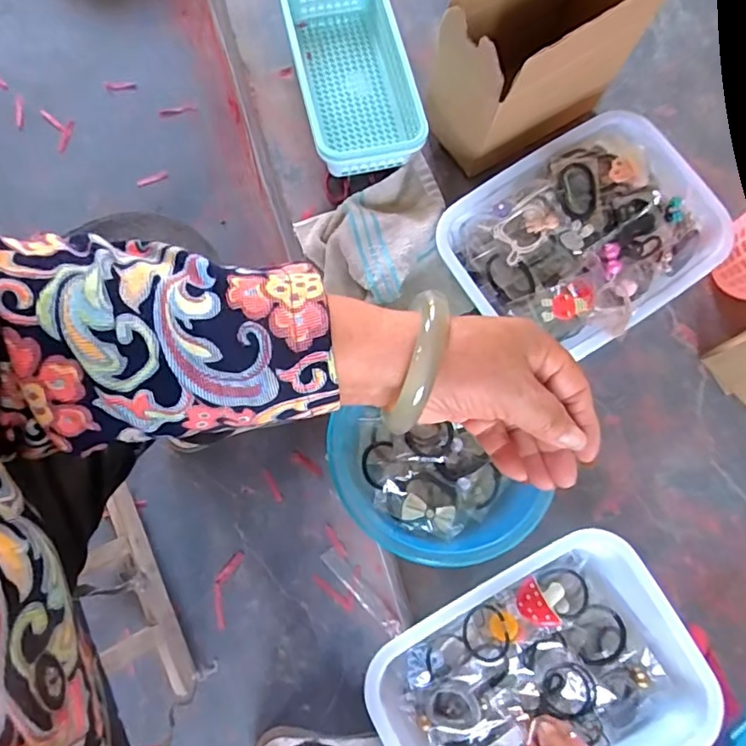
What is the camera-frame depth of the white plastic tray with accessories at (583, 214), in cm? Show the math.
Edges: (475, 309), (690, 165)
True size across the view ≈ 27.4 cm
Apparent size = √((690 − 475)² + (309 − 165)²) = 259 px
Focal length ≈ 540 px
Depth = focal length × true size / apparent size = 540 × 27.4 / 259 = 57.1 cm
